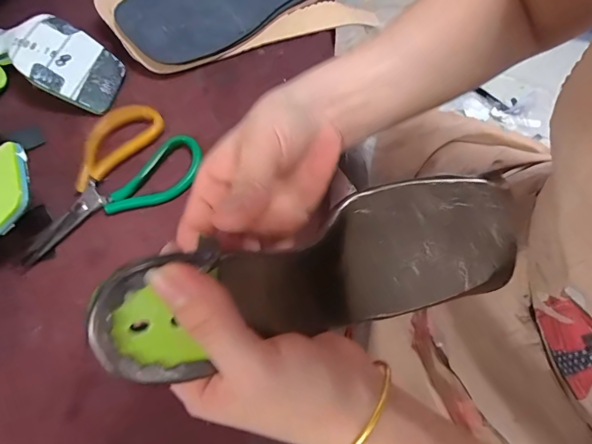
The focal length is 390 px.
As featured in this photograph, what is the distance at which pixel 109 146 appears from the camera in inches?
15.92

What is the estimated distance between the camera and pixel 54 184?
39.5 cm

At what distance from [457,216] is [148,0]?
41.6 centimetres

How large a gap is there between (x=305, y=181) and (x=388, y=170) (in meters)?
0.226

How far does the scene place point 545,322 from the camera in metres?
0.268

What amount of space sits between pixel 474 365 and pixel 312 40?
395 mm

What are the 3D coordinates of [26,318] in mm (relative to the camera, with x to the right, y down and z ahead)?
(-233, 83, 340)

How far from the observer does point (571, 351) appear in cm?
24.6

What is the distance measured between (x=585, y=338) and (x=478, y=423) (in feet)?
0.482

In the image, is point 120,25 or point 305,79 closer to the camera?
point 305,79

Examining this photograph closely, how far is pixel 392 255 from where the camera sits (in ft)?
0.815

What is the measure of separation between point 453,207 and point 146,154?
1.002 ft

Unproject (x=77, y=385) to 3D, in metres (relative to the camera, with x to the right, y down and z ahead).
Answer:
(-0.178, 0.133, 0.321)

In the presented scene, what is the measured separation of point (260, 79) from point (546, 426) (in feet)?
1.378

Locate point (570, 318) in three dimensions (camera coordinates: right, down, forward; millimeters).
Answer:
(172, 61, 247)

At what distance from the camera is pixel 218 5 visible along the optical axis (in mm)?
464

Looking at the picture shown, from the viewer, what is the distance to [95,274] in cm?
35.7

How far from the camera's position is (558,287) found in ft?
0.838

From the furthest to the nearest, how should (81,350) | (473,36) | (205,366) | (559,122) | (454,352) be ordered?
1. (454,352)
2. (81,350)
3. (473,36)
4. (559,122)
5. (205,366)

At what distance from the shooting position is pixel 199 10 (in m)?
0.460

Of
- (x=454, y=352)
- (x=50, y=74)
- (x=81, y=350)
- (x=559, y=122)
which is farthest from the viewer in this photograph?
(x=50, y=74)

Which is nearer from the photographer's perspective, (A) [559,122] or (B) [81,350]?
(A) [559,122]
